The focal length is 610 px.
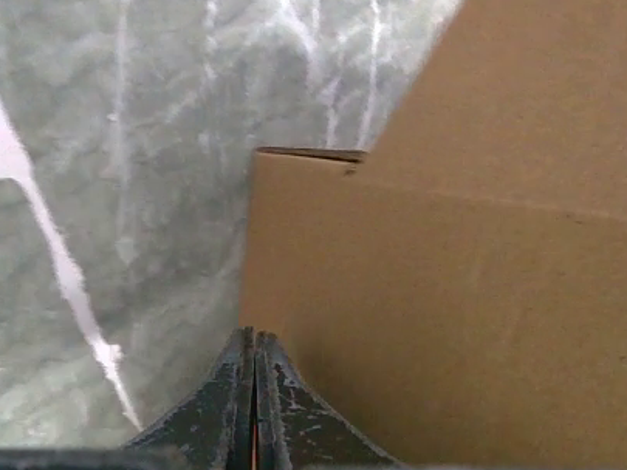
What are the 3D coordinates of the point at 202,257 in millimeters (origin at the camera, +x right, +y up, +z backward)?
(-32, -7, -173)

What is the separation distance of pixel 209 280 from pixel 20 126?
6.7cm

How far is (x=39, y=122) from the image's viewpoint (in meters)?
0.140

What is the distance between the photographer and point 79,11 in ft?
0.466

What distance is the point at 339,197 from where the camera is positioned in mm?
138

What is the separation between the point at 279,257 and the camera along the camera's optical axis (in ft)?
0.531

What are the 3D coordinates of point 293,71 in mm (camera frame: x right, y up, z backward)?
(-6, 48, -182)

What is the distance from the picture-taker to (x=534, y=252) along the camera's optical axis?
97mm

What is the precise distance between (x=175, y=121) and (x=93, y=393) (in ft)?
0.253

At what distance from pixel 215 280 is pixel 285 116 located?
0.053 m

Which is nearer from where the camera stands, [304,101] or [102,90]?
[102,90]

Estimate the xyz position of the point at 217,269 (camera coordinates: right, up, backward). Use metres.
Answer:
(-0.028, -0.010, -0.177)

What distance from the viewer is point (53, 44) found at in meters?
0.139

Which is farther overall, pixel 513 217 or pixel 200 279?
pixel 200 279

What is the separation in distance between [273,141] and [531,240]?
0.101 metres

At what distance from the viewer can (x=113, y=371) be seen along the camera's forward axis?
16.1 centimetres

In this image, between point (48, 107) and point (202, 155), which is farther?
point (202, 155)

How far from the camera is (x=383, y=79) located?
0.672 feet

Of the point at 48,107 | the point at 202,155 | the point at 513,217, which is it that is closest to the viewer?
the point at 513,217

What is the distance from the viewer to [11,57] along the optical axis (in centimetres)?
13.4

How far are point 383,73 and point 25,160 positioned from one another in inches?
4.61

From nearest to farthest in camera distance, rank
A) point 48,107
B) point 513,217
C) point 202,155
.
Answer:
point 513,217 < point 48,107 < point 202,155

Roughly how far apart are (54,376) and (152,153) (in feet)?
0.209
